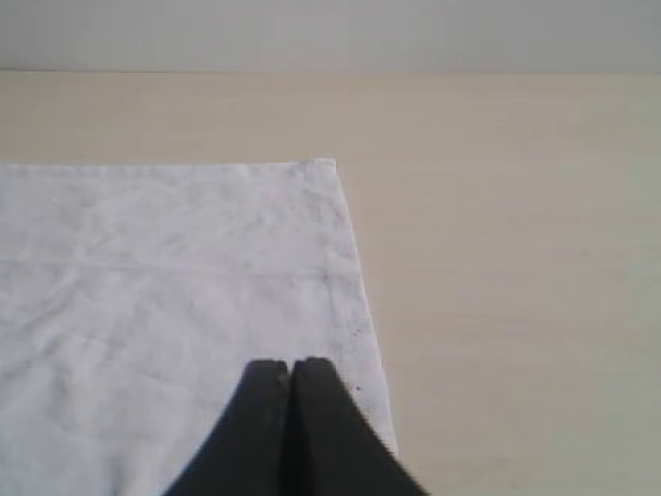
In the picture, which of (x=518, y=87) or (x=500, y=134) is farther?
(x=518, y=87)

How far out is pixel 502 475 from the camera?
1.102ft

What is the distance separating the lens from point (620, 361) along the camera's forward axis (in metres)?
0.40

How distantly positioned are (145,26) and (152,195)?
8.33 inches

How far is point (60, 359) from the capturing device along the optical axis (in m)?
0.37

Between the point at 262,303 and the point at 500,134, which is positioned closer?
the point at 262,303

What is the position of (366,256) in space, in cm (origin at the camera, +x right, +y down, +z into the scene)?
(2.2, 0.5, 45.6)

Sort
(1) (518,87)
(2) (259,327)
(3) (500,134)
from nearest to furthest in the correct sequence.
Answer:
(2) (259,327)
(3) (500,134)
(1) (518,87)

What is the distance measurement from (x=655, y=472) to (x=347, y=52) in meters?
0.44

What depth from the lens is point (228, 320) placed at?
40.3 centimetres

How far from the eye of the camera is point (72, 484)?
316 mm

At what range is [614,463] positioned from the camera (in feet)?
1.13

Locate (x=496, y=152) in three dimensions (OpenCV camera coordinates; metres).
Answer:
(0.124, -0.072, 0.569)

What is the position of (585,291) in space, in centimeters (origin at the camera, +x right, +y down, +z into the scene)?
(14.5, 2.4, 44.0)

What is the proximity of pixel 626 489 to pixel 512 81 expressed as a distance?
0.43m

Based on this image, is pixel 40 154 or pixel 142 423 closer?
pixel 142 423

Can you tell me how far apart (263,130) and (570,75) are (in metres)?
0.30

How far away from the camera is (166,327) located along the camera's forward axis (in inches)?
15.54

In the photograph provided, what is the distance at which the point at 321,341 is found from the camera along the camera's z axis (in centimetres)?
39.5

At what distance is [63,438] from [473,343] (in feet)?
0.68

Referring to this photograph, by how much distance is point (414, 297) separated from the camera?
427 millimetres

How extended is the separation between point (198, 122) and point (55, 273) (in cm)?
20.6

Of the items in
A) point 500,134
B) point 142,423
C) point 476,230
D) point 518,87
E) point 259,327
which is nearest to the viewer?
point 142,423
